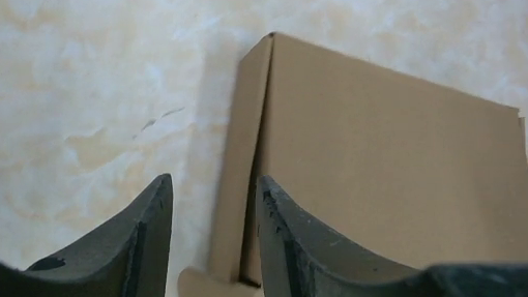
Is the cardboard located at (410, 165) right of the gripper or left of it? right
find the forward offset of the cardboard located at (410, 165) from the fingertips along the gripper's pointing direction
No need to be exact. around 10 cm
